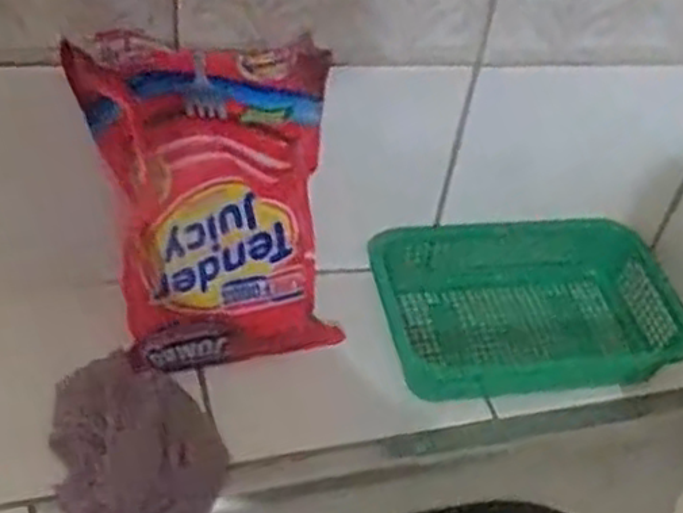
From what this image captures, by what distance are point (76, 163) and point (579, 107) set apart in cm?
35.3

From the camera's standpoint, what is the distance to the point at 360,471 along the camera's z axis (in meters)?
0.610

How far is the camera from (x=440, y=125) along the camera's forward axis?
635 mm

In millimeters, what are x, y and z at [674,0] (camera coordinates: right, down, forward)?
(218, -168, 593)

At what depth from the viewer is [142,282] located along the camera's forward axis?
0.598 metres

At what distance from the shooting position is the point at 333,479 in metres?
0.603

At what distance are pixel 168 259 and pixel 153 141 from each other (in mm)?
78

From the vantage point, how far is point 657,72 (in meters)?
0.635

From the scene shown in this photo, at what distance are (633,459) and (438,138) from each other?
0.268m

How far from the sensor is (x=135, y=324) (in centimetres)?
61.5

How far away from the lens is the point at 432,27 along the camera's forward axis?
0.573m

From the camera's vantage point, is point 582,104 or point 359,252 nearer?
point 582,104

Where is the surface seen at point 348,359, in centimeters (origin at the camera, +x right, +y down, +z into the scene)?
(0.5, 7.8, 67.9)

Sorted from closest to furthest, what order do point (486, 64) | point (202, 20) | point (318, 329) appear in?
1. point (202, 20)
2. point (486, 64)
3. point (318, 329)

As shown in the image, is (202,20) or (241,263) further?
(241,263)

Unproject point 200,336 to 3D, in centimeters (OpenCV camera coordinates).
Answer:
(-9.8, 5.6, 62.4)

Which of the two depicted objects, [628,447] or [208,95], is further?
[628,447]

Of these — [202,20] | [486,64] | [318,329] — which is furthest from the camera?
[318,329]

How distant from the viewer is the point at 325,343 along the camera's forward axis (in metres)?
0.668

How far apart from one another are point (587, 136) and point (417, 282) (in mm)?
170

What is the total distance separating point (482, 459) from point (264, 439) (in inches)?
6.31

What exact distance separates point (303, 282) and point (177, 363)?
0.346 ft

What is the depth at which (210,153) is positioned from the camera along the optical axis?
0.594 metres
